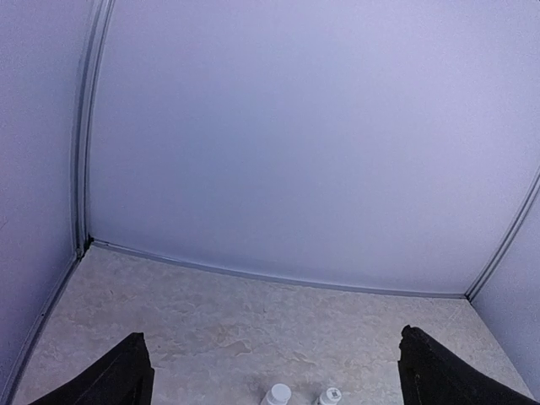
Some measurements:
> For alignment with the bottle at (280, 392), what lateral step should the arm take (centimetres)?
right: 1.3 cm
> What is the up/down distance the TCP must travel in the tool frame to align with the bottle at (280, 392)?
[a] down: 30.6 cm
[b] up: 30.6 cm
a
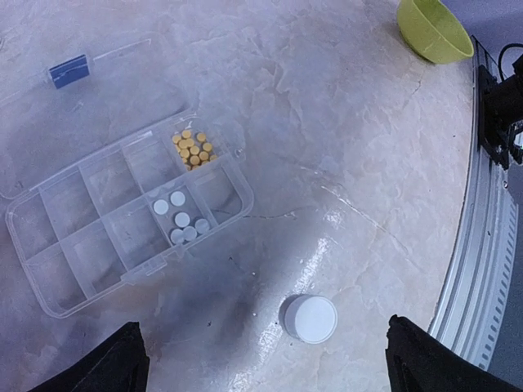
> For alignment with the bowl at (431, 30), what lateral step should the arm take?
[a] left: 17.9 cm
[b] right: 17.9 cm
b
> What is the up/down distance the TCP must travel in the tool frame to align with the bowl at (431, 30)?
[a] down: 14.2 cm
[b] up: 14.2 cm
b
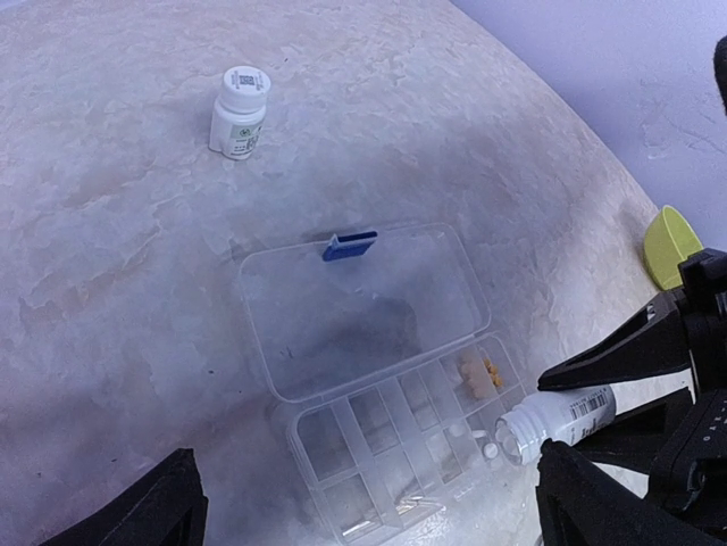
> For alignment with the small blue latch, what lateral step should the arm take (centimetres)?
left: 0.8 cm
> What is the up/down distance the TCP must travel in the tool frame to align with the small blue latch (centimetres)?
up: 0.9 cm
